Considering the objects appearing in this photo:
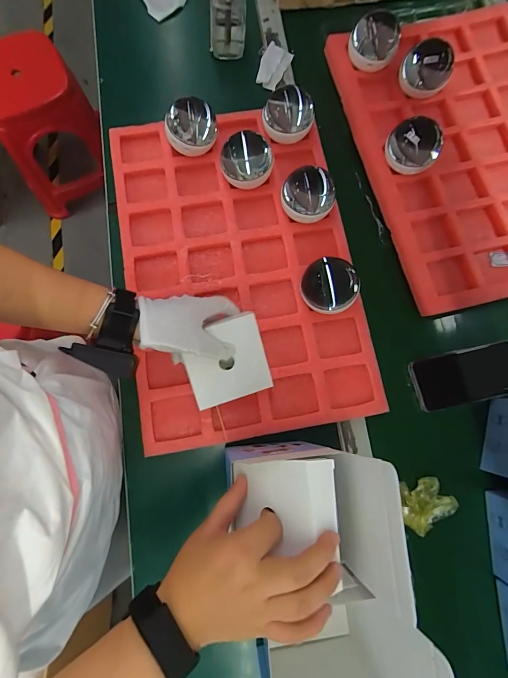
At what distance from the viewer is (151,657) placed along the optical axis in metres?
0.26

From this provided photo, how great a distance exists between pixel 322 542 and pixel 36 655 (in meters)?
0.32

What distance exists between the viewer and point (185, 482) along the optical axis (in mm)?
647

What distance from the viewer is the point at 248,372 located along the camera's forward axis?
1.451 ft

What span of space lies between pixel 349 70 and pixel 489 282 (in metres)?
0.42

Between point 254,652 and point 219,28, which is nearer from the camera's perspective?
point 254,652

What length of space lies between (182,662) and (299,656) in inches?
8.66

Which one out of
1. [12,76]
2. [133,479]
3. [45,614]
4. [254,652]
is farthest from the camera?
[12,76]

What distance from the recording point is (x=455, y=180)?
1.826 ft

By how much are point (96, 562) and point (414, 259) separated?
1.848 feet

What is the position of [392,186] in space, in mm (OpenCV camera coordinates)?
(218, -242, 543)

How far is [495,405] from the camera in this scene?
0.52 m

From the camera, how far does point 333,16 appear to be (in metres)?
0.66

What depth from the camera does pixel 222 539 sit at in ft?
0.94

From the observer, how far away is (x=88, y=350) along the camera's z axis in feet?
1.20

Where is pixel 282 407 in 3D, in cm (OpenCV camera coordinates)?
(3.7, 9.2, 47.8)

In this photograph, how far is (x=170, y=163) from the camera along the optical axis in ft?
1.72

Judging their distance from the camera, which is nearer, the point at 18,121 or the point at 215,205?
the point at 215,205

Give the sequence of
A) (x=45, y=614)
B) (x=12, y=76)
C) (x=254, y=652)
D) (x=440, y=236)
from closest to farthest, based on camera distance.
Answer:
(x=45, y=614), (x=254, y=652), (x=440, y=236), (x=12, y=76)

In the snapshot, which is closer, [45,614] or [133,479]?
[45,614]

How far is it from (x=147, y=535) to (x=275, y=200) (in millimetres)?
594

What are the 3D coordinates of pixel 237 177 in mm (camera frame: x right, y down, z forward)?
(-25, -234, 486)

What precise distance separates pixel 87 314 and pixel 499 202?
623 millimetres
